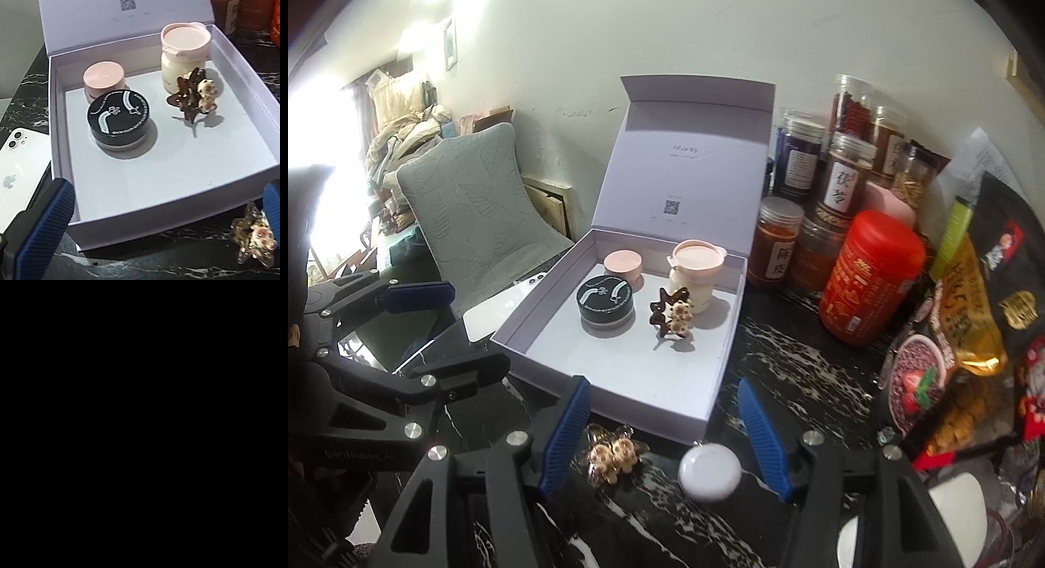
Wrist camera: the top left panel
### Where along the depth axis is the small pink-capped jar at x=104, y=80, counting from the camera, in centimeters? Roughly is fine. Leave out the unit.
34

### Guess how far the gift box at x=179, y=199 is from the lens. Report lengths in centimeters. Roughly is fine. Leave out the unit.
21

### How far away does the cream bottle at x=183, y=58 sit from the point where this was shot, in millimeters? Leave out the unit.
322

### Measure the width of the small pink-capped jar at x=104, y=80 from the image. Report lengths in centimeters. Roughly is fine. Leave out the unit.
5

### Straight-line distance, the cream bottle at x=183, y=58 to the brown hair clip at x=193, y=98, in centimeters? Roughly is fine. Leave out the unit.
5

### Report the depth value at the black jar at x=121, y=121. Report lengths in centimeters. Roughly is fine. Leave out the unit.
29

